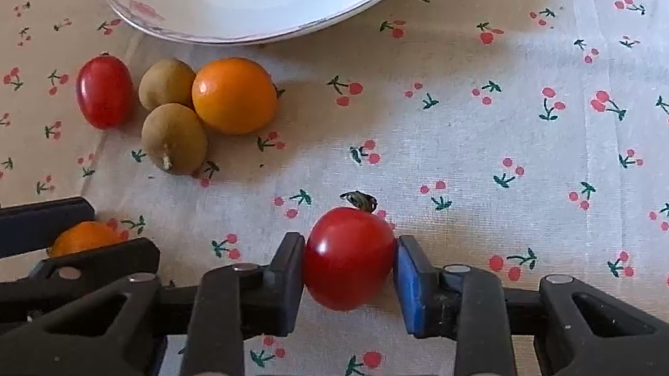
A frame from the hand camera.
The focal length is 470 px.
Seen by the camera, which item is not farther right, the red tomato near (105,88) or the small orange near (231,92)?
the red tomato

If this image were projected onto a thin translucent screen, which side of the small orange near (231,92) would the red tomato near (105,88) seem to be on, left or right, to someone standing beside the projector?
left

